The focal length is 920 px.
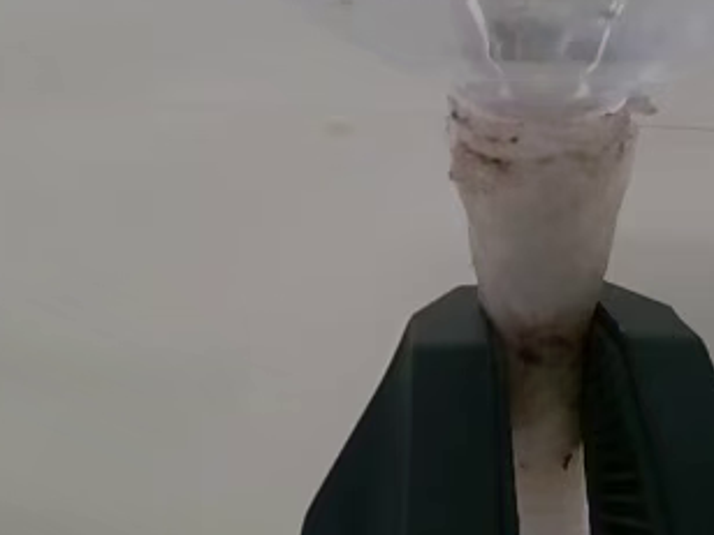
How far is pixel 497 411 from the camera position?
7.2 cm

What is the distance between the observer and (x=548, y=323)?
0.084 metres

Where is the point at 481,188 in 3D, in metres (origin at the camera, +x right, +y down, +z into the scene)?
(0.011, -0.007, 0.079)

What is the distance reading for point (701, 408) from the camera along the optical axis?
0.070 meters

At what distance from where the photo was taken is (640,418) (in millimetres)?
70

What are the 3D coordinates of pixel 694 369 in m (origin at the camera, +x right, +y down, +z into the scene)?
(0.028, 0.009, 0.074)

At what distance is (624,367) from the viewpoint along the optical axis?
0.247 ft

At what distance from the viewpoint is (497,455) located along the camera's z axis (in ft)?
0.222

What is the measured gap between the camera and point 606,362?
0.079m

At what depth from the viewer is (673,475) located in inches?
2.54

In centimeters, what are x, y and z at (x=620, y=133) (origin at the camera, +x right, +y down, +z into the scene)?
(2.2, -1.1, 7.4)

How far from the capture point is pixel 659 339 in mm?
78

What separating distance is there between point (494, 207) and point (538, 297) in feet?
0.033
